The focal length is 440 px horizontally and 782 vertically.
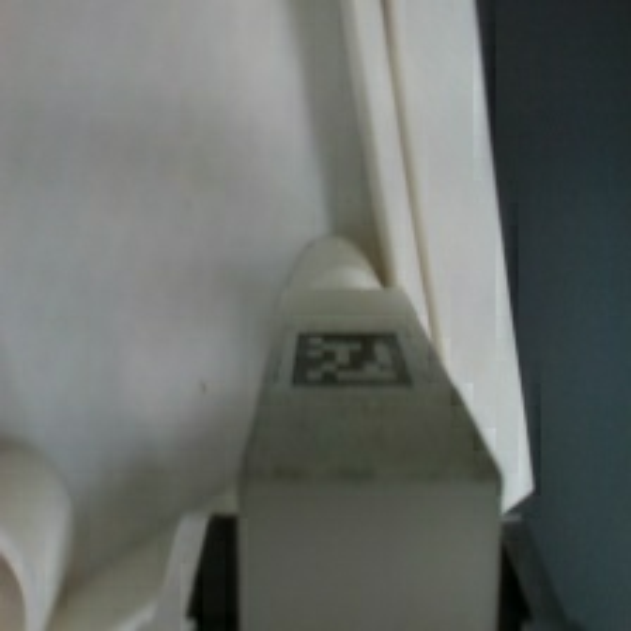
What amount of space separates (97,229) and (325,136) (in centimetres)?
7.3

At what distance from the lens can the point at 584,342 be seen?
162 millimetres

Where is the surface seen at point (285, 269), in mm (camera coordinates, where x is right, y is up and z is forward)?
(-11, 8, 145)

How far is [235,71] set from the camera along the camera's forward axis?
0.134 metres

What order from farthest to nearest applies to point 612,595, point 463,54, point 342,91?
point 612,595
point 342,91
point 463,54

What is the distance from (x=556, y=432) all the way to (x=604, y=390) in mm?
20

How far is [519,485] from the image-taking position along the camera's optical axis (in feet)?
0.451

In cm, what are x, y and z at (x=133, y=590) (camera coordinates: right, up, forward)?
(-6.1, -5.1, 14.5)

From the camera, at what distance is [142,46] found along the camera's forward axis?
0.131 m

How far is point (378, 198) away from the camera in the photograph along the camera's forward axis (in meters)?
0.129

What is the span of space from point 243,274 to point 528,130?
9.7 centimetres

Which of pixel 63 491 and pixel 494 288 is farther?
pixel 63 491

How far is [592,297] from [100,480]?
0.577 ft

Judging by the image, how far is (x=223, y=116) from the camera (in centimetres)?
13.6

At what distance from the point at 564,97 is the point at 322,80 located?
0.264 ft

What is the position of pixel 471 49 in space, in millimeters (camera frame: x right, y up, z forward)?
(39, 38, 114)

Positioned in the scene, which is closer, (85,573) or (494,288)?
(494,288)

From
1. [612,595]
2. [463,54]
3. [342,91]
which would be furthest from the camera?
[612,595]

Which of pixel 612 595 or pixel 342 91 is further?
pixel 612 595

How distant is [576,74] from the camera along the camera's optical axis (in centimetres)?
14.6

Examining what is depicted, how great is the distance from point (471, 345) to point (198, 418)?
0.292 ft

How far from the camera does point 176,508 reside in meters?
0.155

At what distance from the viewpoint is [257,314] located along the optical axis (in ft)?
0.482
